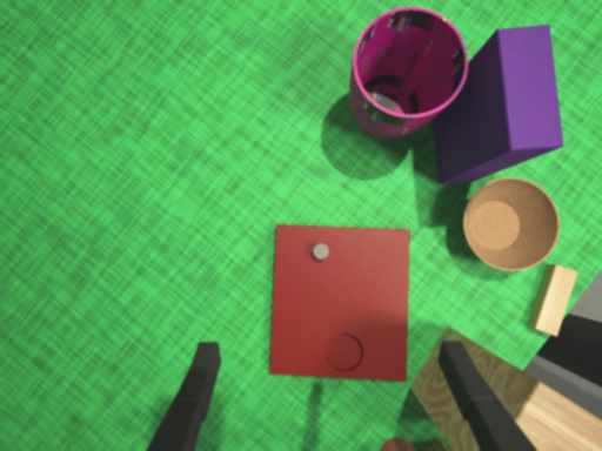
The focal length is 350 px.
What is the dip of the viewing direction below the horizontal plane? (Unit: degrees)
86
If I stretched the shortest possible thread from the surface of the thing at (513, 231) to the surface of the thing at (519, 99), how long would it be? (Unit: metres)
0.005
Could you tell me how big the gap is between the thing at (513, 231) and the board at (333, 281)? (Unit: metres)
0.045
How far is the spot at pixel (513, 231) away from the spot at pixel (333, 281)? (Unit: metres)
0.175
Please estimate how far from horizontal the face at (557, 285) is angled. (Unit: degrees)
0
